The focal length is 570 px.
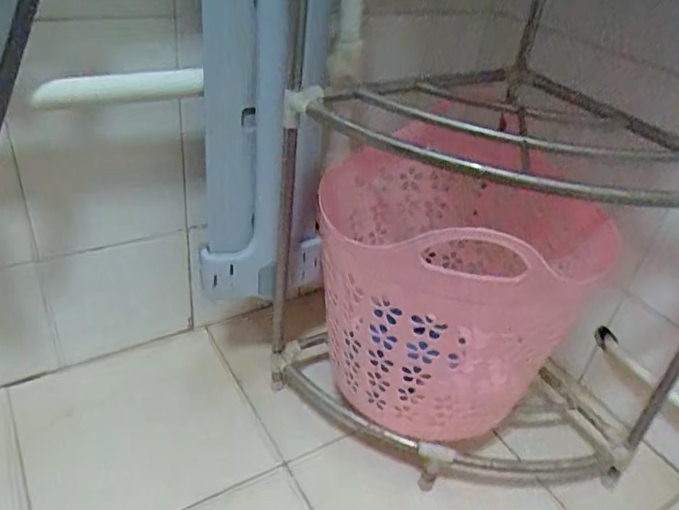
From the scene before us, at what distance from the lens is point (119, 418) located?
81.3 centimetres

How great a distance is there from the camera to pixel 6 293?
2.458 ft

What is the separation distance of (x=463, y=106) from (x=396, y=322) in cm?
31.2

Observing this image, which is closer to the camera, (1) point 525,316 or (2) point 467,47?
(1) point 525,316

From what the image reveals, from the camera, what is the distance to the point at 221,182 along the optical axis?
78.8 centimetres

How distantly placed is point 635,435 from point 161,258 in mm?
696

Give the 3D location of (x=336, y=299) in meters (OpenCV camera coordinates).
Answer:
(-0.004, 0.050, 0.639)

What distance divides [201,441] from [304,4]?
2.039 ft

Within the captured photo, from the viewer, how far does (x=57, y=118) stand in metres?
0.632

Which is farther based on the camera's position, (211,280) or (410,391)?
(211,280)

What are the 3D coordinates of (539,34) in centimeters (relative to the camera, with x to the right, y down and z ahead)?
(24.4, -26.9, 69.1)

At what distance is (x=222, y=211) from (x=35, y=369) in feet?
1.177

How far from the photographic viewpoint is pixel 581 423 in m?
0.820

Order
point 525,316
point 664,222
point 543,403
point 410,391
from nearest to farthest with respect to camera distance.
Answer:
point 525,316
point 410,391
point 664,222
point 543,403

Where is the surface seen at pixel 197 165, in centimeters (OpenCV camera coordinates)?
(-19.1, -12.0, 76.2)

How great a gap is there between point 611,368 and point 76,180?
2.722ft

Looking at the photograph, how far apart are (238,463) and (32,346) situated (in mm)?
343

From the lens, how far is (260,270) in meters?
0.795

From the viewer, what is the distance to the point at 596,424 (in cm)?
78.0

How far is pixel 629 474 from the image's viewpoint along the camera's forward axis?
2.608 feet

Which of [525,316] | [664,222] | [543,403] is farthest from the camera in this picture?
[543,403]

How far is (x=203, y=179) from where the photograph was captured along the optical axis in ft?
2.568

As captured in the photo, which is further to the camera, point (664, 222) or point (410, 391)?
point (664, 222)
